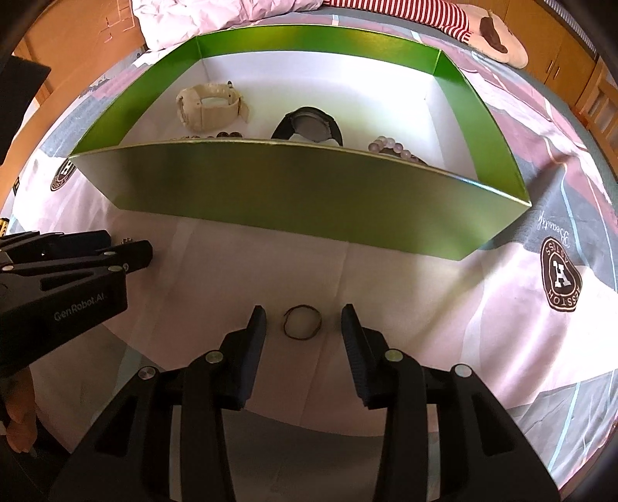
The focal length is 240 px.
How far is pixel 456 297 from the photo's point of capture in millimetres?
126

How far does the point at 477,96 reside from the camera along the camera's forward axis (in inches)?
4.17

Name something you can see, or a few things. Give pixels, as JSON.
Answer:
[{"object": "thin brown wire-like hoop", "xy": [302, 323]}]

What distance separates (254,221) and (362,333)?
0.294 feet

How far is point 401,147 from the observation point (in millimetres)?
155

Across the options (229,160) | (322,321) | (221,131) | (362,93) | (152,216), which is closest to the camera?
(229,160)

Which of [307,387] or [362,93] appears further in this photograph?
[362,93]

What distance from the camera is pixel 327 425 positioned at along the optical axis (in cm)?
10.2

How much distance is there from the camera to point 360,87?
0.213 metres

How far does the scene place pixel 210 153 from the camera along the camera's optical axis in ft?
0.290

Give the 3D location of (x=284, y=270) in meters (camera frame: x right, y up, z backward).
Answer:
(-0.012, -0.010, -0.137)

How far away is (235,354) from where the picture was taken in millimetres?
80

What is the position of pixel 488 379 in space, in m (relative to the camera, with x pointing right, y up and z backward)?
(0.120, -0.083, -0.103)

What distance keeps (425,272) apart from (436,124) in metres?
0.156

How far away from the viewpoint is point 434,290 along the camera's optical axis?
0.130 m

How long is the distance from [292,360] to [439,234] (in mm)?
103

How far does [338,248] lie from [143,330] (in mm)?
137
